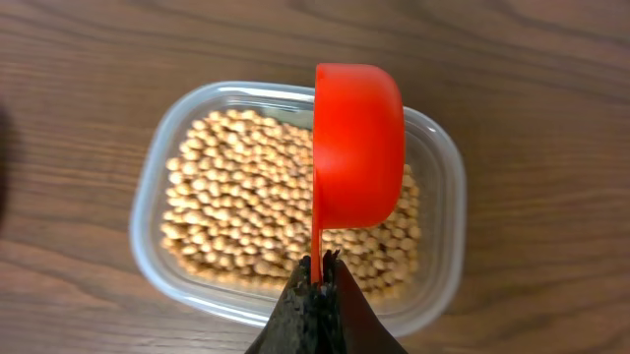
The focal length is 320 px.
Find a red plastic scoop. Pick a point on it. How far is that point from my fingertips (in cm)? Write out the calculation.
Where the fingertips would meet: pixel (311, 292), depth ≈ 9.5 cm
Red plastic scoop: pixel (357, 114), depth ≈ 9.8 cm
Forward = object depth − fingertip depth = 9.8 − 9.5 = 0.3 cm
Right of the fingertips ≈ 1.4 cm
Down from the fingertips ≈ -5.4 cm
Total distance = √(forward² + right² + down²) = √(0.3² + 1.4² + (-5.4)²) = 5.6 cm
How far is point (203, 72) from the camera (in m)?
0.255
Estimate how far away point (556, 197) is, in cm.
23.2
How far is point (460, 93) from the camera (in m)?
0.252
